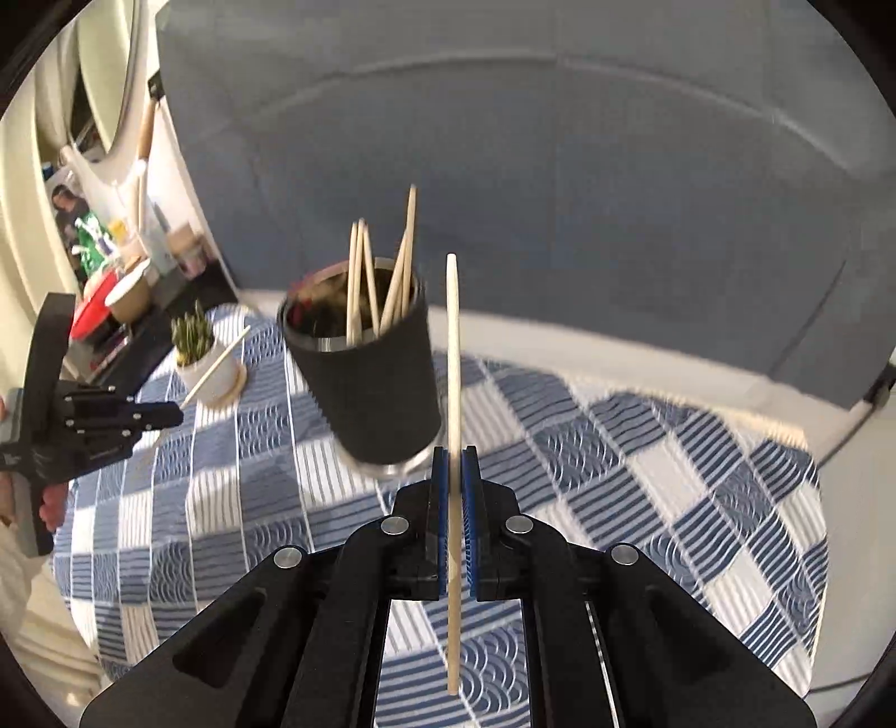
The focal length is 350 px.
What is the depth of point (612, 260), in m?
0.316
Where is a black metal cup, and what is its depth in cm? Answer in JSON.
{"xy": [374, 390], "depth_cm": 22.7}
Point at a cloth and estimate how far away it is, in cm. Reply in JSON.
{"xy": [723, 504], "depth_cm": 24.2}
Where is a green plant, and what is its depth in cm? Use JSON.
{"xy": [191, 332], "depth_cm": 31.9}
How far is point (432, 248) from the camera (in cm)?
38.6
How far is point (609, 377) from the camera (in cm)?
36.6
